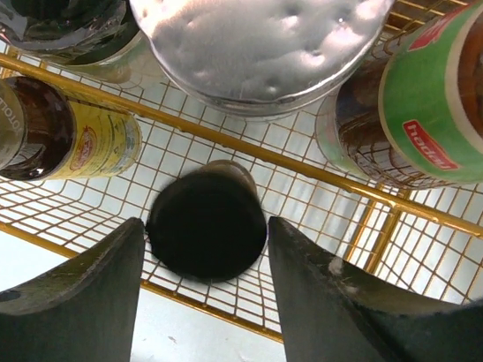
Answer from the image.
**Question:** Claim one: the small jar at (56, 11) sits left of the sauce bottle at (452, 113). Claim two: the small jar at (56, 11) sits right of the sauce bottle at (452, 113). Which claim is true, the first claim or the second claim?
**Answer:** the first claim

**Question:** A lid slides in horizontally and hides the small jar at (56, 11) only after hiding the sauce bottle at (452, 113). From which side of the image does it enter: right or left?
**Answer:** right

**Question:** In a coordinate system for this image where y increases upward, would the sauce bottle at (452, 113) get a lower y value than the small jar at (56, 11)?
**Answer:** yes

